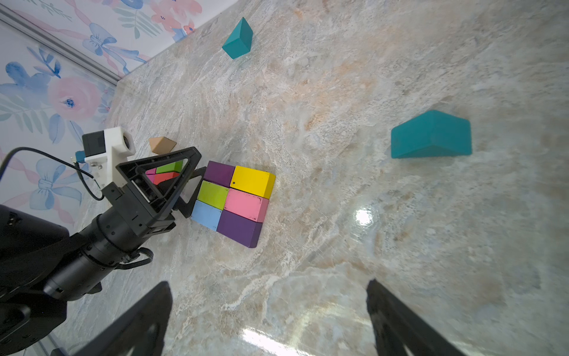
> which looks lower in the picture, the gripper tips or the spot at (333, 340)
The spot at (333, 340)
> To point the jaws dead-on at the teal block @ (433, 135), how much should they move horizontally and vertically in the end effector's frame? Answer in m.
0.130 metres to the right / 0.045 metres up
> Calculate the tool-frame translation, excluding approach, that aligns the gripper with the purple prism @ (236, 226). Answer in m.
0.049 metres to the left / 0.080 metres down
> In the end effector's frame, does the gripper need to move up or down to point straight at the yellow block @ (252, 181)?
Down
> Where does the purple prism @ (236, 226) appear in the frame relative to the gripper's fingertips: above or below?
Above
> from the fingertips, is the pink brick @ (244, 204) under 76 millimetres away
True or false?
False
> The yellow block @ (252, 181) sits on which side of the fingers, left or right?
Left
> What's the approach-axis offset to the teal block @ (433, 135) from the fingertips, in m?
0.097 metres
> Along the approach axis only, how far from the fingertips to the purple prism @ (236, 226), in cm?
14.2 centimetres
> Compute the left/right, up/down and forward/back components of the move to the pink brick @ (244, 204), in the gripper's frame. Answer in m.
0.039 metres to the left / 0.057 metres down / 0.156 metres forward
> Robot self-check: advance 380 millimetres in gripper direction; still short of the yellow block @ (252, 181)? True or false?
False
